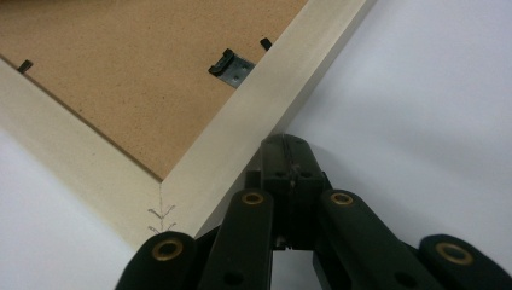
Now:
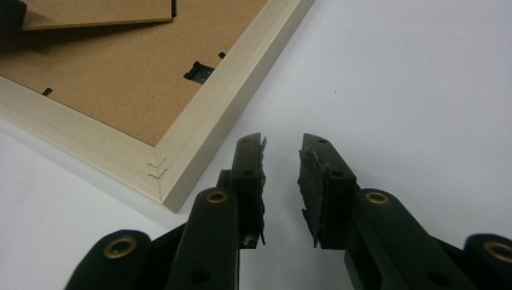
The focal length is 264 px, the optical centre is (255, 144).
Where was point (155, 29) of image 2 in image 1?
out of view
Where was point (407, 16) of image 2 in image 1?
out of view
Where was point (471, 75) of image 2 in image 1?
out of view
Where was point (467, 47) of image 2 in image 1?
out of view
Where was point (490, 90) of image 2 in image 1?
out of view
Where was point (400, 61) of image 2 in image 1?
out of view
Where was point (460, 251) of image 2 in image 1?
on the gripper
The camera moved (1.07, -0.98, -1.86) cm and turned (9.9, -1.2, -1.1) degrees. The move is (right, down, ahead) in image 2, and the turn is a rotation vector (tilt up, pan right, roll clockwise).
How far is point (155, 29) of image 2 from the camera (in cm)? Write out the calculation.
Same point in image 1: out of view, so can't triangulate
Depth by eye ≈ 19.4 cm
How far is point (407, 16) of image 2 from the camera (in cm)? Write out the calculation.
Same point in image 1: out of view, so can't triangulate
Depth by eye ≈ 19.5 cm
